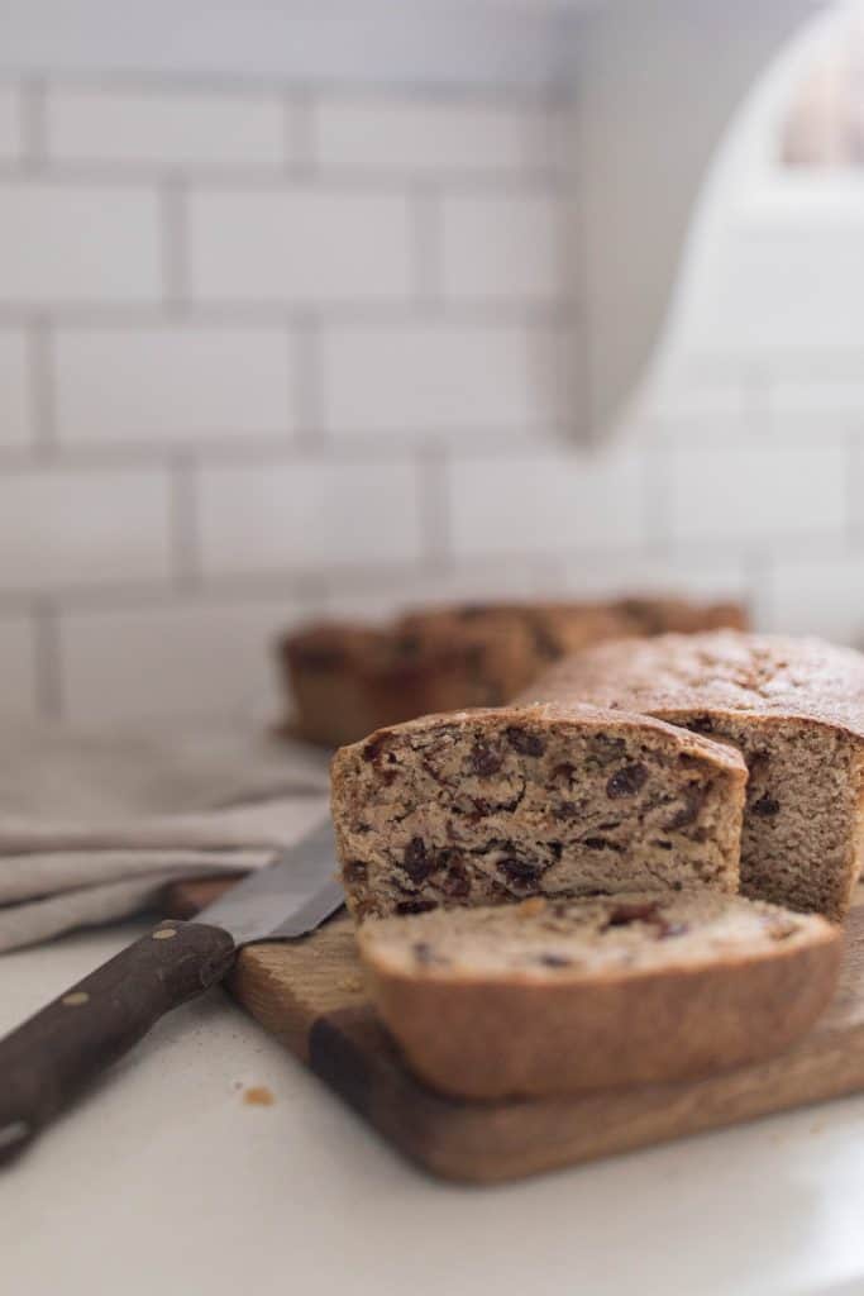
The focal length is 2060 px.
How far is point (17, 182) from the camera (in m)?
0.869
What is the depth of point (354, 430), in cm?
91.7
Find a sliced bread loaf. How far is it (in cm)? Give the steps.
Position in the image: (595, 989)
Opposite edges: (373, 1001), (835, 973)
Size in pixels = √((835 − 373)² + (1001 − 973)²) = 463 px
Real size ≈ 10.7 cm
Depth = focal length × real size ÷ size in pixels = 2060 × 10.7 ÷ 463 = 47.6 cm
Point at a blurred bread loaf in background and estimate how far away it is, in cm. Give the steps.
Position in the image: (456, 654)
Opposite edges: (289, 690), (740, 604)
Size in pixels = √((740 − 289)² + (690 − 604)²) = 459 px
Real size ≈ 17.2 cm
Depth = focal length × real size ÷ size in pixels = 2060 × 17.2 ÷ 459 = 77.2 cm
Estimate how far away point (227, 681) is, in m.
0.916
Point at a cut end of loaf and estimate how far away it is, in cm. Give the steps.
Position in the image: (531, 810)
Opposite edges: (337, 818), (741, 799)
Size in pixels = √((741 − 337)² + (818 − 799)²) = 404 px
Real size ≈ 10.5 cm
Depth = focal length × real size ÷ size in pixels = 2060 × 10.5 ÷ 404 = 53.5 cm
